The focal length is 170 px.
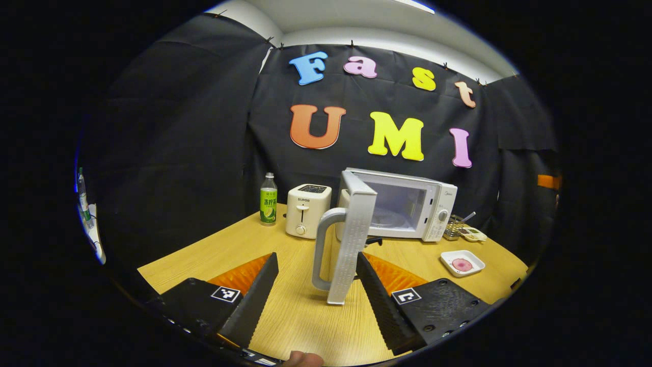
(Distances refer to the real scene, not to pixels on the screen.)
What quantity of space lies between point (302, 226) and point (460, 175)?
96.1 cm

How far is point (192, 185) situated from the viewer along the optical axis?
0.572m

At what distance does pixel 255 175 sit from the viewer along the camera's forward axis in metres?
0.850

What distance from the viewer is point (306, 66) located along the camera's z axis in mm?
786

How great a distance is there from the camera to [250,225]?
1.688 ft

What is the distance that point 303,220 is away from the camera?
1.532ft

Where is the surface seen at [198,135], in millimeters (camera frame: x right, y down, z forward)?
(-574, -257, 551)

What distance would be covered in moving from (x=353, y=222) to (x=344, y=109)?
2.713ft

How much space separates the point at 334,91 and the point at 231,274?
100.1 centimetres

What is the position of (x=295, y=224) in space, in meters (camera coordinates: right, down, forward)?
(-0.087, 0.133, 0.474)

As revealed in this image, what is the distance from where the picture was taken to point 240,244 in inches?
15.03

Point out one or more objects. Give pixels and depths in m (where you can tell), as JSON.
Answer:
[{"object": "white microwave", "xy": [407, 209], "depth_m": 0.570}, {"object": "green-labelled bottle", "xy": [268, 205], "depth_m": 0.515}, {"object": "white toaster", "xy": [307, 216], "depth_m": 0.464}, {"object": "white square plate", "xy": [462, 263]}]

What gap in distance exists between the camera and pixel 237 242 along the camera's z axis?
15.24 inches

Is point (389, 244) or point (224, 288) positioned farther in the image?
point (389, 244)

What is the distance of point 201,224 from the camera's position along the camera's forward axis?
0.628 metres

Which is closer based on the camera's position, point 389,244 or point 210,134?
point 389,244

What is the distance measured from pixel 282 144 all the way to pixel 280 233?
54.8 centimetres

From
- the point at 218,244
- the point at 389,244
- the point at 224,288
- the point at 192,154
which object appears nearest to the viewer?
the point at 224,288
